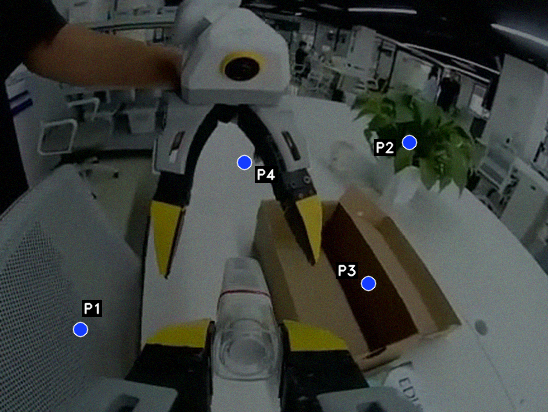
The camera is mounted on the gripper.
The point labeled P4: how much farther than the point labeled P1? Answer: Estimated 0.535 metres.
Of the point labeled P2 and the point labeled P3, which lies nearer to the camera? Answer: Going with the point labeled P3.
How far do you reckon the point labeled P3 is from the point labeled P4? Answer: My estimate is 0.496 metres.
